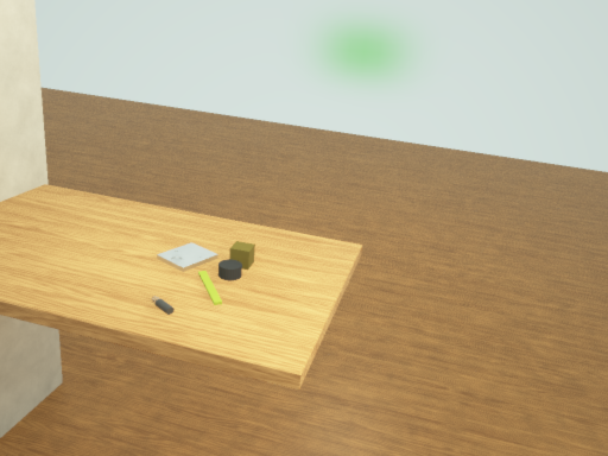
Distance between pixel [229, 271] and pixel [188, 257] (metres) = 0.12
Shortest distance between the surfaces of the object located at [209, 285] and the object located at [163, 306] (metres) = 0.07
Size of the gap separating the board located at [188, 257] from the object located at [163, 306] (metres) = 0.12
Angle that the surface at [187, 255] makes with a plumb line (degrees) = 89
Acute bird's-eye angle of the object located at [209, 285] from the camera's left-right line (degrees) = 68
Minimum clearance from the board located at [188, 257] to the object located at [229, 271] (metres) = 0.05
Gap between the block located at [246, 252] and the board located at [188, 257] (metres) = 0.03
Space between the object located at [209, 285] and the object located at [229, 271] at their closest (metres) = 0.02
